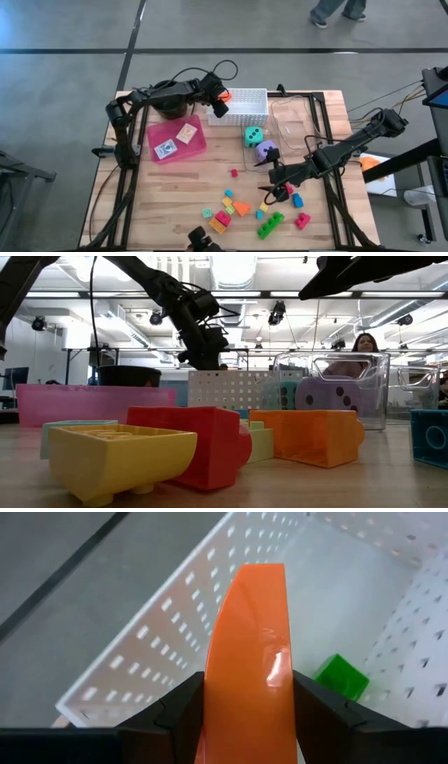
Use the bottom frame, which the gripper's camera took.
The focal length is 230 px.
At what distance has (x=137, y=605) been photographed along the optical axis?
1.209 meters

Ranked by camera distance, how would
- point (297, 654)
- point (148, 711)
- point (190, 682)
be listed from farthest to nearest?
point (297, 654) → point (190, 682) → point (148, 711)

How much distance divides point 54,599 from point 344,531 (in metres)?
1.483

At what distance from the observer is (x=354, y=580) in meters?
0.238

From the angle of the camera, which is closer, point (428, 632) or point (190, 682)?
point (190, 682)

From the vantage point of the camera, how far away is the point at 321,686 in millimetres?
86

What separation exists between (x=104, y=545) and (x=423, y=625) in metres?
1.557

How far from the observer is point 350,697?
0.573 ft

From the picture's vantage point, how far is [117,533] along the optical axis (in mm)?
1350

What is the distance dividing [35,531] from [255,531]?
1811mm

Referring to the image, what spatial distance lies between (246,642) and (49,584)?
1.596 metres

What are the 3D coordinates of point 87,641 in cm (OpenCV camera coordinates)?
(-71.8, 0.8, 117.0)

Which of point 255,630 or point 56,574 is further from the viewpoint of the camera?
point 56,574

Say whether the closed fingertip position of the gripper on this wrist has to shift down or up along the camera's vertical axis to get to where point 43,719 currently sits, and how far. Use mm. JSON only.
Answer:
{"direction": "down", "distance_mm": 361}

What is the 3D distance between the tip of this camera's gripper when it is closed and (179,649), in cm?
8.5

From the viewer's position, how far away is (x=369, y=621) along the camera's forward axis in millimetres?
224

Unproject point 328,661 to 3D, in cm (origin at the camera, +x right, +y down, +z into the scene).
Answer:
(8.7, 1.8, 19.1)

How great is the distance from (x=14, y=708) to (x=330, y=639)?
4.837 feet

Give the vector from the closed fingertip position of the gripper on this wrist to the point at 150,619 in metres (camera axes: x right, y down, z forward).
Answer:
(-0.050, -0.030, 0.011)

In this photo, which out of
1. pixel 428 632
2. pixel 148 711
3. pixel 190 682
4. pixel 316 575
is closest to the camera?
pixel 148 711

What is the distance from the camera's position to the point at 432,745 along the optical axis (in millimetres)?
37

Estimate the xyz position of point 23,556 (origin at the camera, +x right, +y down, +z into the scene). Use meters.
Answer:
(-1.218, -0.504, 1.349)

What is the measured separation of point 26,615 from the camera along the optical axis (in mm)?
1237

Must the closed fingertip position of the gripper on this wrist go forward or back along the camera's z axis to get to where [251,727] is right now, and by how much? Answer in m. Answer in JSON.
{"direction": "back", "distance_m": 0.021}

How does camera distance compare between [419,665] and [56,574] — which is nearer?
[419,665]

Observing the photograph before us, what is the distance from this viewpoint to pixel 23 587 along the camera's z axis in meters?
1.289

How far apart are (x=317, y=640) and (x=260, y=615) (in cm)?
14.5
